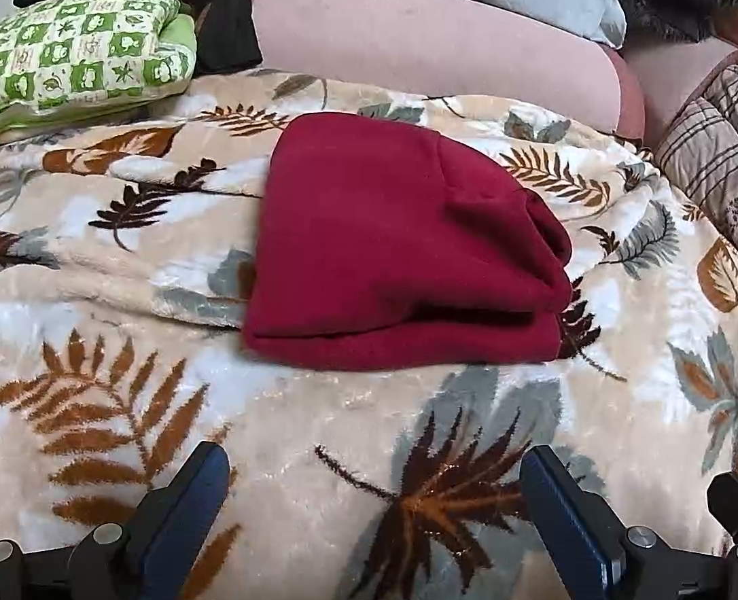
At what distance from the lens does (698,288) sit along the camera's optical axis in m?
0.352

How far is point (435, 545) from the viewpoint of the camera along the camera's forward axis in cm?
15.7

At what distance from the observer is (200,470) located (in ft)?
0.305

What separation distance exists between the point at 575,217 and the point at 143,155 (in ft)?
1.415

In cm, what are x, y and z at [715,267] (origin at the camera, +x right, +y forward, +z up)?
(42.8, 38.9, 5.5)

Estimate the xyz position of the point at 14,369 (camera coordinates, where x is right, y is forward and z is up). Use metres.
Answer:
(-0.208, 0.178, -0.034)

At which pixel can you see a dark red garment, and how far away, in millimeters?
(400,246), 216 millimeters

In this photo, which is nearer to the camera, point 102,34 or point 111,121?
point 102,34

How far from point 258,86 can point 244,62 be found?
1.73 inches

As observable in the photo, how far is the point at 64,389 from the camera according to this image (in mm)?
171

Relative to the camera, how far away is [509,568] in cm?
15.1

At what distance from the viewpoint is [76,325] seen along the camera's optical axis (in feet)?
0.642

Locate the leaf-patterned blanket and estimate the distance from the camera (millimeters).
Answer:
(311, 456), 180 millimeters

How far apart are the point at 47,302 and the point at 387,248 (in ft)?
0.684

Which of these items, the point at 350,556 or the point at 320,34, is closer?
the point at 350,556

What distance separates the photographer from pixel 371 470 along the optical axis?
18.0 cm

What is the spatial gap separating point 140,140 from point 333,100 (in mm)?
268

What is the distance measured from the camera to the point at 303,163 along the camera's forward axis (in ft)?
0.971

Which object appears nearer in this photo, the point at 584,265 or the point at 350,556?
the point at 350,556
